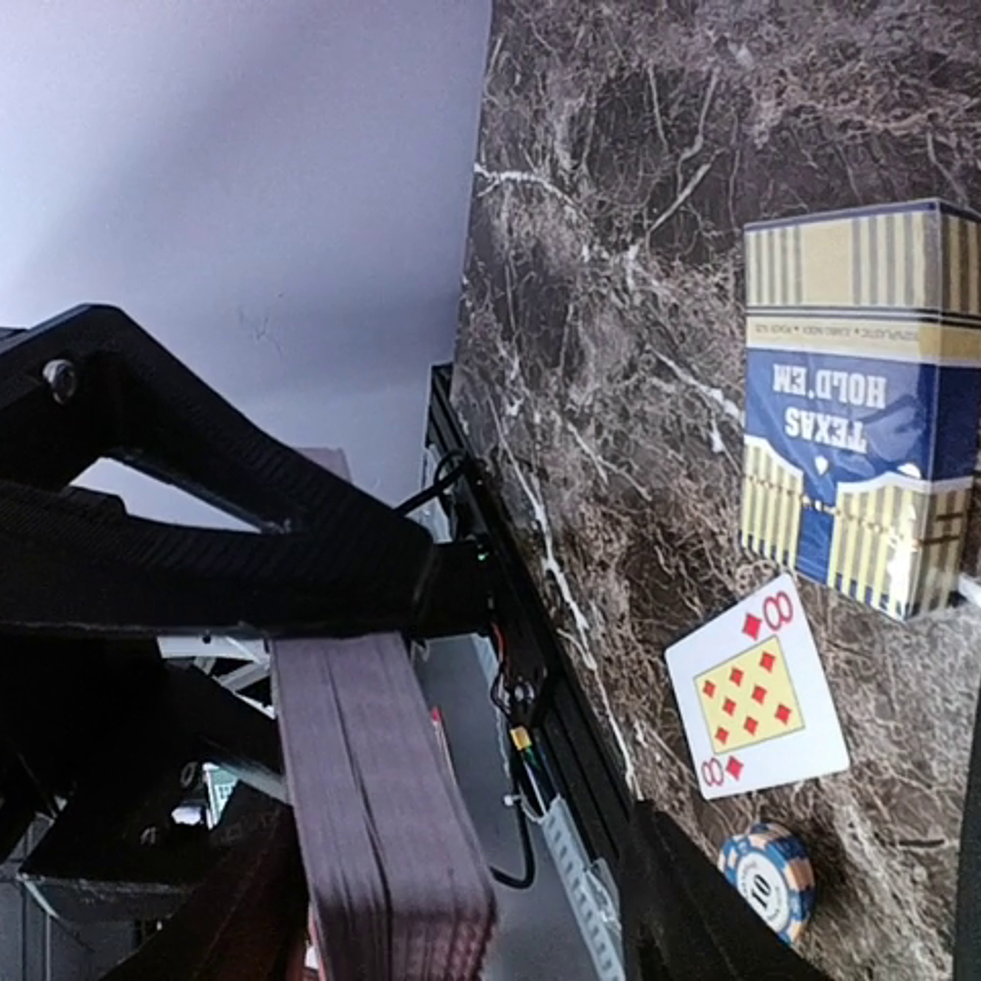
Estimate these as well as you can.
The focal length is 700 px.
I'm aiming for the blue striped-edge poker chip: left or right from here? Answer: right
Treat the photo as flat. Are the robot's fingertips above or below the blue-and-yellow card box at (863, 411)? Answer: below
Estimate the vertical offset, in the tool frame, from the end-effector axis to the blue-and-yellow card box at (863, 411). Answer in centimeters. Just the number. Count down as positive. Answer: -4.4
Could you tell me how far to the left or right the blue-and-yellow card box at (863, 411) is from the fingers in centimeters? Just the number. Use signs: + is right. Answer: +8.9
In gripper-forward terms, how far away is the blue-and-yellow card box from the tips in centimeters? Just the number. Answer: 7.1
